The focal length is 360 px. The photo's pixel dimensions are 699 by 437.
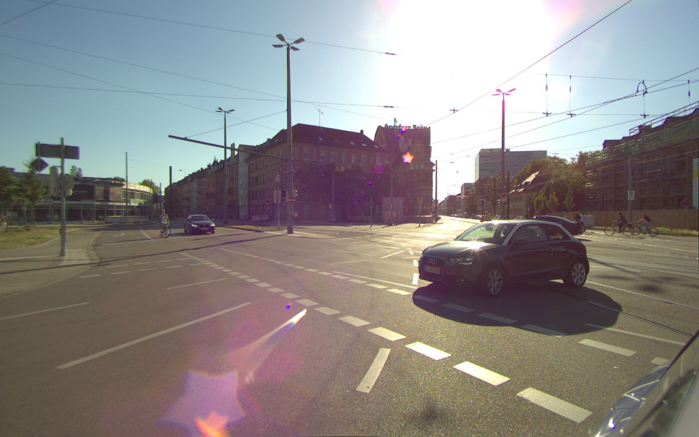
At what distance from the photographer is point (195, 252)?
587 inches

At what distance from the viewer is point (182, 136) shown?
2253 cm

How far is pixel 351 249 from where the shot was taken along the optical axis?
581 inches

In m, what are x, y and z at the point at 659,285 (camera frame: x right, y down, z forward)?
(6.58, 1.43, 7.56)

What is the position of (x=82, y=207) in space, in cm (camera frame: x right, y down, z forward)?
(-4279, -103, 5902)

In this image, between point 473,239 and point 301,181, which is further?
point 301,181

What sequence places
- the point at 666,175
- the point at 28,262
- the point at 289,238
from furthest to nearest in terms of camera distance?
1. the point at 666,175
2. the point at 289,238
3. the point at 28,262

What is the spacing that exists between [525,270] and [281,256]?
8.11m

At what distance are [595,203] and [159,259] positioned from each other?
73.0 m

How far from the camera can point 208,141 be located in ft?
76.9

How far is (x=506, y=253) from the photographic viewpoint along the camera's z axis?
6795mm

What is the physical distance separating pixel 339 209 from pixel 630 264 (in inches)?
2631

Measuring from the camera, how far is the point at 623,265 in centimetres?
1047

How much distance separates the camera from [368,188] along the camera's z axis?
70.8 metres

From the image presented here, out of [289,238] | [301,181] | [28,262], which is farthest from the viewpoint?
[301,181]

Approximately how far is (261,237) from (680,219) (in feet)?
135

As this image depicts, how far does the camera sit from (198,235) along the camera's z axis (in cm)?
2475

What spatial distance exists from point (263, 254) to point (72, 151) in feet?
28.9

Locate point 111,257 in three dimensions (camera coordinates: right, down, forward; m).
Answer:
(-8.81, 1.56, 13.64)

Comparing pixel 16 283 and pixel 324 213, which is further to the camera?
pixel 324 213

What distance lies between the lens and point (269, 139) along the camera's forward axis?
78891 millimetres

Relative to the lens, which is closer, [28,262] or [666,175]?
[28,262]

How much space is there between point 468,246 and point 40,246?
63.8 feet
